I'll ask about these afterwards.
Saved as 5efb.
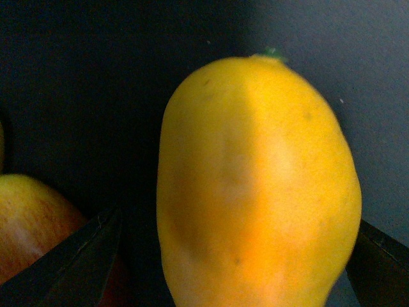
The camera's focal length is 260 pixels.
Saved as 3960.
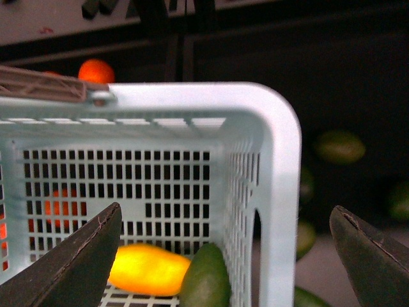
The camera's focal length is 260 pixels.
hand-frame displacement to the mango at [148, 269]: Left: 8 cm, then down: 22 cm, then forward: 13 cm.
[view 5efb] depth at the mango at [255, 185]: 6 cm.
